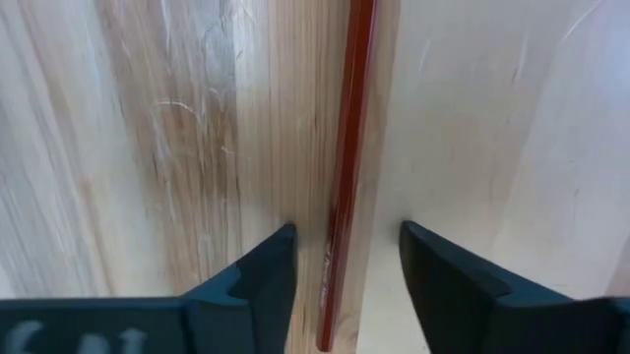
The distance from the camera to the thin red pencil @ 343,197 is 3.9 inches.
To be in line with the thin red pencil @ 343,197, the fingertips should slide 0.1 inches to the left.
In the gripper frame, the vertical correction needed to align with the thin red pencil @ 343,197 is 0.7 inches up.
